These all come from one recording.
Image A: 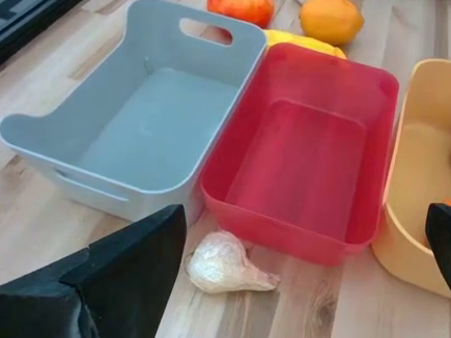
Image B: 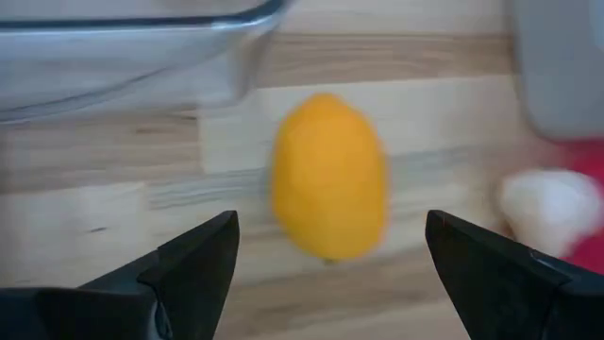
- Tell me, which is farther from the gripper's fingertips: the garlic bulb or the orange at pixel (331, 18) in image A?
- the orange
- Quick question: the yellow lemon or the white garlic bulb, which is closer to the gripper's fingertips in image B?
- the yellow lemon
